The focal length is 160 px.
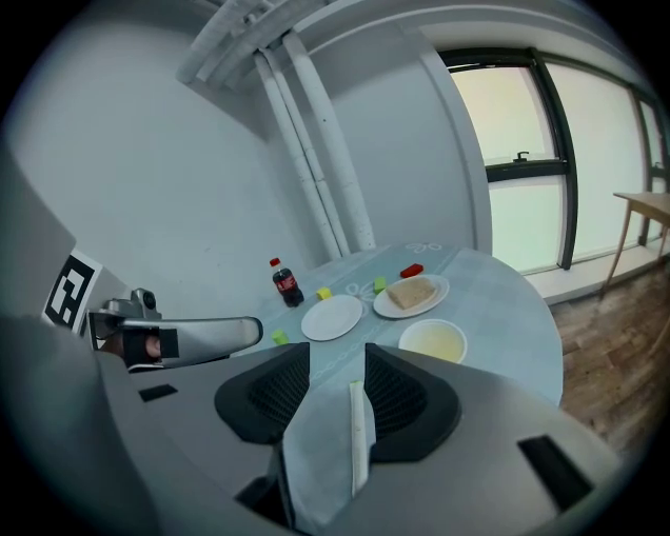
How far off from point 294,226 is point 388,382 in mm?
1030

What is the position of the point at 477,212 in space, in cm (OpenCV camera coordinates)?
(71.7, -28.1, 61.5)

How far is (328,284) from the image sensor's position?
539mm

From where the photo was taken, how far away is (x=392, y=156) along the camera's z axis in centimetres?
65.4

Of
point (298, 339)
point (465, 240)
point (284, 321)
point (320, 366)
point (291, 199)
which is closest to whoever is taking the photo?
point (320, 366)

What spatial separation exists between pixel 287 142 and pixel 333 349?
0.842m

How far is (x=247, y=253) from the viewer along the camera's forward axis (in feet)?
2.312

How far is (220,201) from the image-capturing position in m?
0.604

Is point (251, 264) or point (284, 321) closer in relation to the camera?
point (284, 321)

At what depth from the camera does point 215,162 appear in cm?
57.3

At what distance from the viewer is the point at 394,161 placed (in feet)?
2.174

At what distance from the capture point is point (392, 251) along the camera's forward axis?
0.605 meters

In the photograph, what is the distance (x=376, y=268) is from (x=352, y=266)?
4.27 inches

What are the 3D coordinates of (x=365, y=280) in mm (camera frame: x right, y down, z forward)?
(91, 39, 477)

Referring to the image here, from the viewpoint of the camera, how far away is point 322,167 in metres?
0.647

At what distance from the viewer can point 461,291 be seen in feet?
0.933

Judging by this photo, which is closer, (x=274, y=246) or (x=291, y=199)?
(x=274, y=246)

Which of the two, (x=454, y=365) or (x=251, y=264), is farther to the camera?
(x=251, y=264)

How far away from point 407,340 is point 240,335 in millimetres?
175

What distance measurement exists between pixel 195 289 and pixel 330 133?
2.674 feet

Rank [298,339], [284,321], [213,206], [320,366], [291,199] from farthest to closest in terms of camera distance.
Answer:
[291,199] → [213,206] → [284,321] → [298,339] → [320,366]

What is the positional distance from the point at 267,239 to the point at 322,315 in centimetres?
60.7

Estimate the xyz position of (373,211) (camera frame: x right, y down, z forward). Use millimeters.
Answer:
(202, -300, 798)
